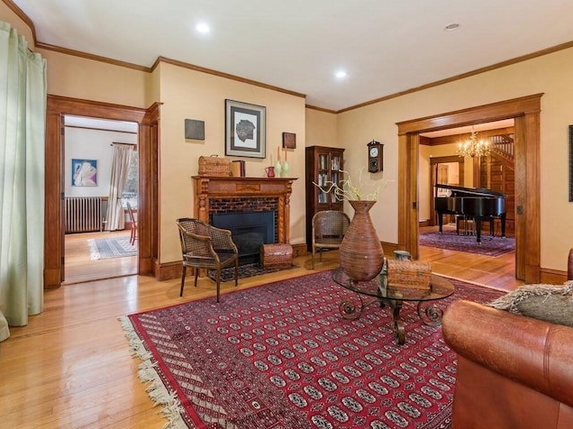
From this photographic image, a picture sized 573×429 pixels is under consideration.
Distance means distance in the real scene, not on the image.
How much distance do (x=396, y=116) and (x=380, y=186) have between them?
1.24 metres

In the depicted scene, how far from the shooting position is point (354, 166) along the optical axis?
19.7 ft

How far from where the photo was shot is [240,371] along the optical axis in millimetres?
1932

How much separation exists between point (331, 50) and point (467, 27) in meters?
1.43

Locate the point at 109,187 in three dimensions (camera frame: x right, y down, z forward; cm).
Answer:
(-478, -71, 806)

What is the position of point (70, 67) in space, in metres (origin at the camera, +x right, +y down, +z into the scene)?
(-2.67, -1.82, 3.69)

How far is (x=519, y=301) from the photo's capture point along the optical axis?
1086mm

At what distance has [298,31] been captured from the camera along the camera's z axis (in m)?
3.18

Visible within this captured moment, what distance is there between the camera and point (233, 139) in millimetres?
4467

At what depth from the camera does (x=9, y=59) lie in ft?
7.61

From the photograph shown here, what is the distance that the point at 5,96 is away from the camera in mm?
2247

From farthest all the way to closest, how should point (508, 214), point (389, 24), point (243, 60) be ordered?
point (508, 214)
point (243, 60)
point (389, 24)

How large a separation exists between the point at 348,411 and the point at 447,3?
11.0 ft

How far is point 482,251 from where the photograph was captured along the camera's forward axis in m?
5.79

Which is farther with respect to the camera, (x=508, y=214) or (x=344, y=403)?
(x=508, y=214)

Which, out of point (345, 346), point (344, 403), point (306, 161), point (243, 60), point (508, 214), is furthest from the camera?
point (508, 214)

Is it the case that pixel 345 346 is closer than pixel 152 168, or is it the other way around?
pixel 345 346

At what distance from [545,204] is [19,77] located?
5.64 meters

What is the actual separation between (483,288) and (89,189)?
29.0 feet

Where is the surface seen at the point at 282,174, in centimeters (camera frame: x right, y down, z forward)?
(-7, -66, 493)

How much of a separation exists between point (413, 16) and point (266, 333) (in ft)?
10.7

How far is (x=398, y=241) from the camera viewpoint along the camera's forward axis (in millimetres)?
5246

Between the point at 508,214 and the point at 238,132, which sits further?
the point at 508,214
